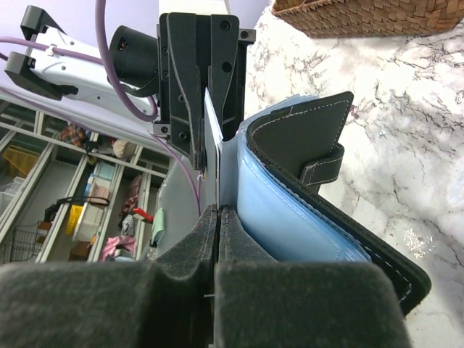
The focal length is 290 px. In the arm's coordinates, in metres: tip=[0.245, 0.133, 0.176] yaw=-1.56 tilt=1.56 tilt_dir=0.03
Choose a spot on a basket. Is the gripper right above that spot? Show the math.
Basket: pixel (321, 18)
Spot straight below the gripper: (413, 270)
Gap right in the picture ≈ 0.043 m (measured in the arm's xy plane; from this camera angle, the point appears left of the landing spot)
Gap up in the picture ≈ 0.289 m
Picture right, in the arm's axes = (cos(yaw), sin(yaw)) = (cos(-1.56), sin(-1.56)) = (0.011, -1.000)
Picture up, in the arm's axes = (-sin(yaw), cos(yaw)) = (1.000, 0.011)
Move = gap right * picture right + gap up * picture up = 0.043 * (0.011, -1.000) + 0.289 * (1.000, 0.011) = (0.289, -0.040) m
Goal = tip + move = (0.245, 0.133) + (0.289, -0.040) = (0.534, 0.093) m
Length of the move = sqrt(0.289^2 + (-0.040)^2) = 0.292 m
Lined up (within 0.02 m)? 0.292 >= 0.02, so no
